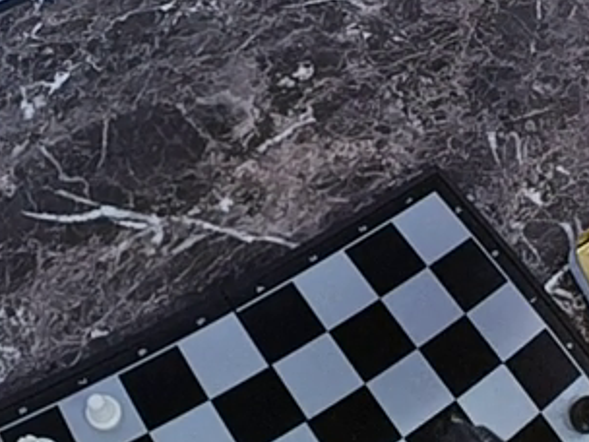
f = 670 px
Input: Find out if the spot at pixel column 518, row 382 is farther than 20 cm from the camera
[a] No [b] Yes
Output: [b]
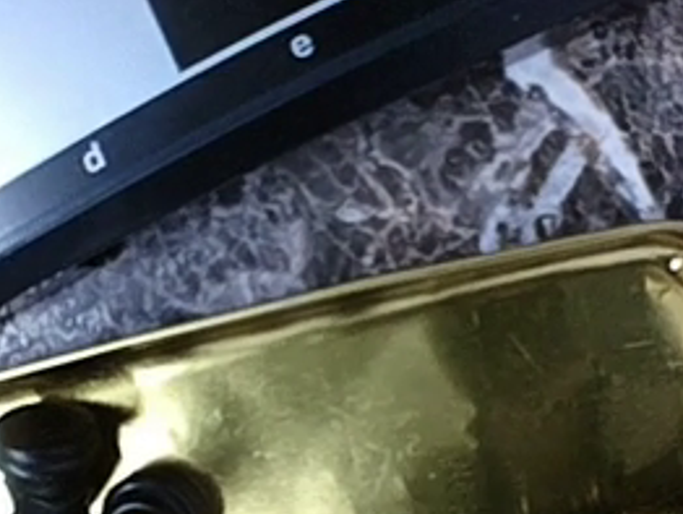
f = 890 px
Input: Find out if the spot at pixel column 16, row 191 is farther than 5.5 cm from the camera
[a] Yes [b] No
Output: [a]
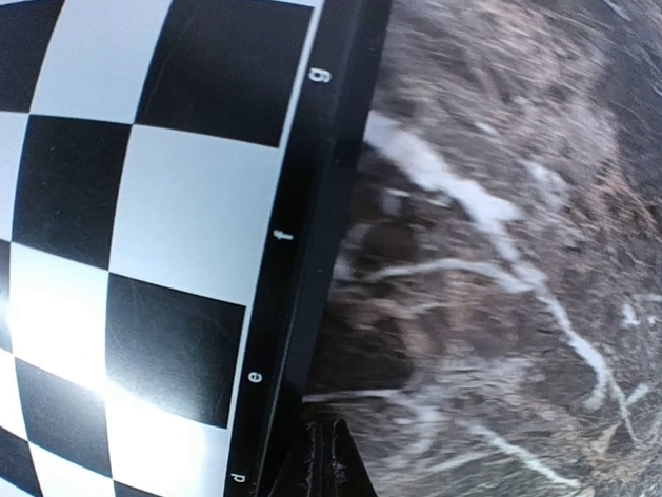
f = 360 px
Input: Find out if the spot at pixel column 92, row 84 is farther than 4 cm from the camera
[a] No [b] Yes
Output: [b]
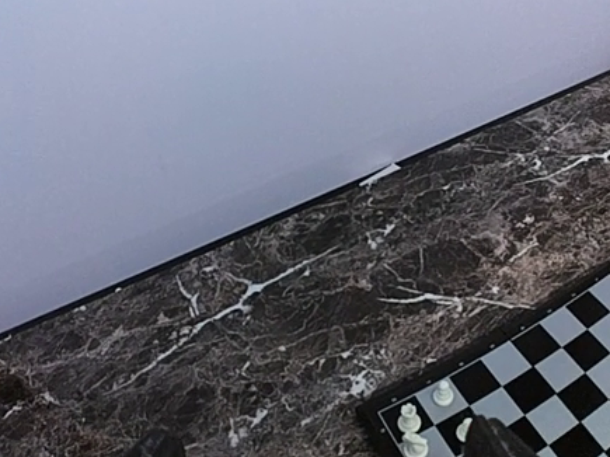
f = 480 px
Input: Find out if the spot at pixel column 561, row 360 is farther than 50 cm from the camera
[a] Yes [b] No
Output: [b]
